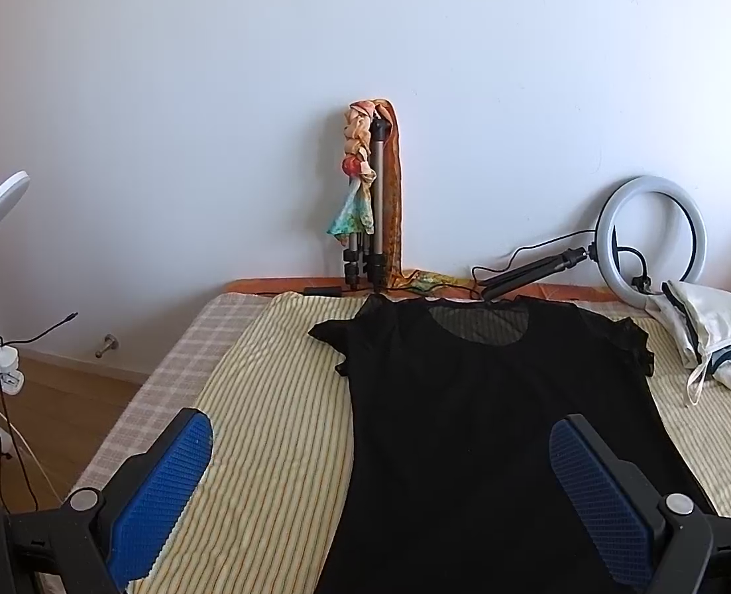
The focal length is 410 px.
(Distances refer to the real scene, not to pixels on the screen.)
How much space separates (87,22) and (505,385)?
3.284ft

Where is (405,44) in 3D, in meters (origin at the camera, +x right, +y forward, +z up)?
(0.058, 0.539, 0.387)

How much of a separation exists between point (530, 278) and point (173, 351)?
60.8 cm

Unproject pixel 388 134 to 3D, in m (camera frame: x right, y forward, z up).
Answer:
(0.034, 0.588, 0.246)

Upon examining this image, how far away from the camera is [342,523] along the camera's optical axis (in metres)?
0.334

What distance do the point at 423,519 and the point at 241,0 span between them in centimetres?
76.4

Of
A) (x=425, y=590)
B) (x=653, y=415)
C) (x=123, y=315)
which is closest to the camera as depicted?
(x=425, y=590)

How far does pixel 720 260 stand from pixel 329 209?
32.43 inches

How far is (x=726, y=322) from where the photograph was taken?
1.557 feet

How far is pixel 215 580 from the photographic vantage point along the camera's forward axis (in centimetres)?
28.3

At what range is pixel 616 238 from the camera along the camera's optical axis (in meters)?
0.632

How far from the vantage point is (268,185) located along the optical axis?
27.43 inches

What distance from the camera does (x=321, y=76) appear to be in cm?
58.5

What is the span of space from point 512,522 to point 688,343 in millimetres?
407

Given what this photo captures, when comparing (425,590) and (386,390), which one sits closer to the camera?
(425,590)

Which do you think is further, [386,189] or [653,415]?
[386,189]

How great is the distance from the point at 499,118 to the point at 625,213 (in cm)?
30.3

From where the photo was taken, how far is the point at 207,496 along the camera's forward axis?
0.368 m

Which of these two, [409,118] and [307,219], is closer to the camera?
[409,118]

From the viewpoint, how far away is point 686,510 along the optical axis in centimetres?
5.4

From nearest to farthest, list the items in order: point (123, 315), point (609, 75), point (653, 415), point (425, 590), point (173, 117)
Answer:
point (425, 590)
point (653, 415)
point (609, 75)
point (173, 117)
point (123, 315)

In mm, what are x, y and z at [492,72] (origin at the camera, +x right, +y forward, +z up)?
(193, 543, 347)

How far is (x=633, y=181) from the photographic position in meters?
0.583
